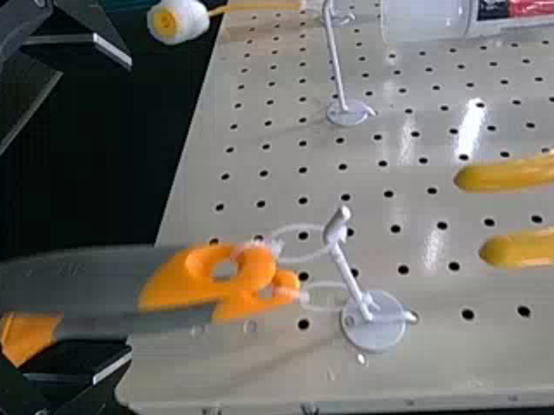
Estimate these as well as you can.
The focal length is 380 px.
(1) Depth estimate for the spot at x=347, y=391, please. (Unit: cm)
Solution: About 18 cm.
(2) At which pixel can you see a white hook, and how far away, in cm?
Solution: x=341, y=260, 14 cm
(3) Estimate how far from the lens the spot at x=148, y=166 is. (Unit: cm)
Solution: About 34 cm.
